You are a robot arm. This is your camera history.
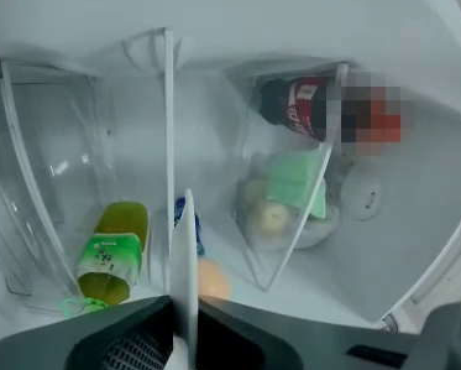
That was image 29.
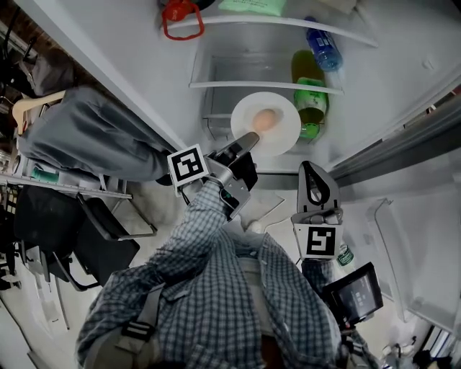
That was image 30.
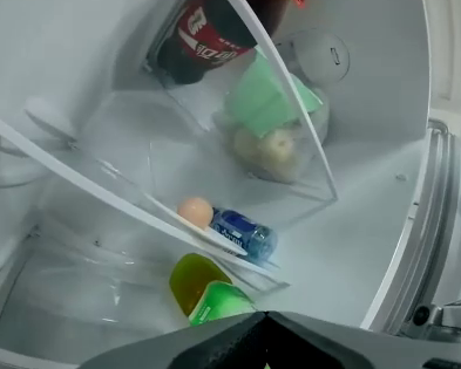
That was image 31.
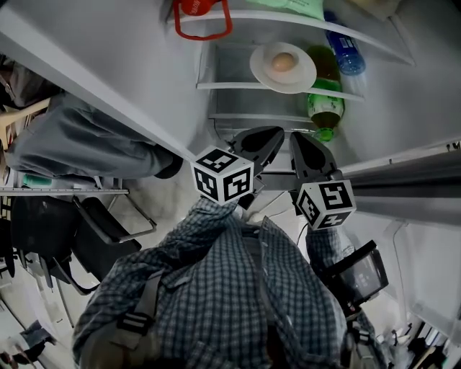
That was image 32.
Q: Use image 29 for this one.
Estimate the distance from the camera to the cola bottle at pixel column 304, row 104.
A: 286 millimeters from the camera.
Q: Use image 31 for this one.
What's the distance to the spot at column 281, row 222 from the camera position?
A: It's about 378 millimeters away.
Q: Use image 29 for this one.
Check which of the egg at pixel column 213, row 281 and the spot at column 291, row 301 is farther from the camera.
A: Looks like the spot at column 291, row 301.
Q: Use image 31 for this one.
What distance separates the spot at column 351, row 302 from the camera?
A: The spot at column 351, row 302 sits about 197 millimeters away.
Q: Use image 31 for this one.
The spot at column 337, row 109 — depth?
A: The spot at column 337, row 109 sits about 383 millimeters away.
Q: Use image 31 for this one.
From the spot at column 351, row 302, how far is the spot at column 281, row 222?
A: Estimated: 221 millimeters.
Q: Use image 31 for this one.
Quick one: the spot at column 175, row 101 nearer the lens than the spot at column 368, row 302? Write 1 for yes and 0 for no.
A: 0
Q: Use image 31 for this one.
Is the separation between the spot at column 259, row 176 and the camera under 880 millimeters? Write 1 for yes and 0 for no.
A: 1
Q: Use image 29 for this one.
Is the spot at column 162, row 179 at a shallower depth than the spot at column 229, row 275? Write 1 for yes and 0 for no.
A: 0
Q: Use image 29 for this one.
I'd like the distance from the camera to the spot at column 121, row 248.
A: Depth: 272 millimeters.
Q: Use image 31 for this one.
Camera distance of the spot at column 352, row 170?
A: 337 millimeters or so.
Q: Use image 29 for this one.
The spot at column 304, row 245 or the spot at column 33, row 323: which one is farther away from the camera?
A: The spot at column 304, row 245, I'd say.
